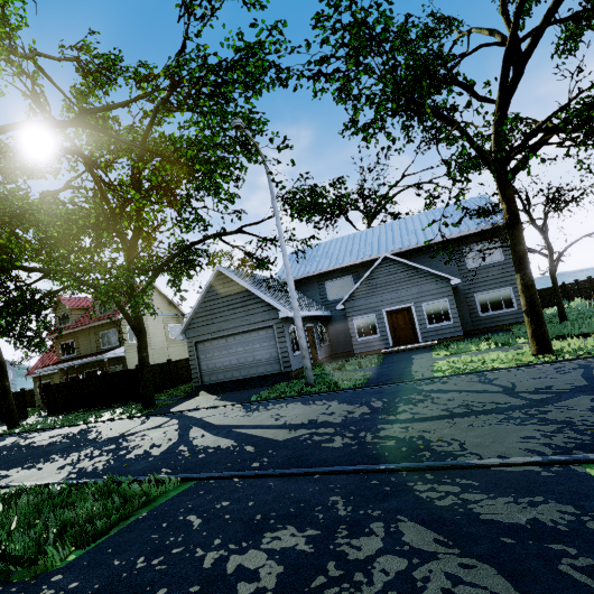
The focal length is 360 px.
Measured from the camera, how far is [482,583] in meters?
2.53

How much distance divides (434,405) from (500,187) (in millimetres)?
7473

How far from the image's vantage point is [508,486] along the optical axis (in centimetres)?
394

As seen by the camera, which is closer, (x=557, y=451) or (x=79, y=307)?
(x=557, y=451)

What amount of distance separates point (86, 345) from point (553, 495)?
109 feet

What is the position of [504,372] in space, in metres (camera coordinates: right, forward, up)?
(5.80, 10.28, -2.15)

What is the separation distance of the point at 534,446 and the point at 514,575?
9.65ft

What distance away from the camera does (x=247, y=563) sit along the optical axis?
3.23 meters

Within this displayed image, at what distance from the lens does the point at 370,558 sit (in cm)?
301

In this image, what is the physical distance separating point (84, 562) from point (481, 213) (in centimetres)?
2102

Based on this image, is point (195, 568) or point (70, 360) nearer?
point (195, 568)

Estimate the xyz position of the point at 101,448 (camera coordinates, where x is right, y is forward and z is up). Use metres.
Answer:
(-5.70, 10.07, -4.43)

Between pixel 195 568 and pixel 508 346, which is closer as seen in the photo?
pixel 195 568

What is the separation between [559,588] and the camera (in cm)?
238

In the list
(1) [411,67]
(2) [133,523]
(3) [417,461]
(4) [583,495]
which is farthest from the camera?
(1) [411,67]

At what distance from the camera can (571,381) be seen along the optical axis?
7944 mm

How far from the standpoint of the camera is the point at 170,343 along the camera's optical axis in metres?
33.3

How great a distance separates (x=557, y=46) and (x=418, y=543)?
17.9 meters

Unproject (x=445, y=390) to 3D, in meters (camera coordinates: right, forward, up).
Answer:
(3.79, 9.35, -2.43)

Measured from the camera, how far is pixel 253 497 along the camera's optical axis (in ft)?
15.8

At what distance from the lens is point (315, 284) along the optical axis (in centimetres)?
2596

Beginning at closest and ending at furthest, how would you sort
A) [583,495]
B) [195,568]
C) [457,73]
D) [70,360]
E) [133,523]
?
1. [195,568]
2. [583,495]
3. [133,523]
4. [457,73]
5. [70,360]

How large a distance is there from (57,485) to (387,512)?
6724 mm
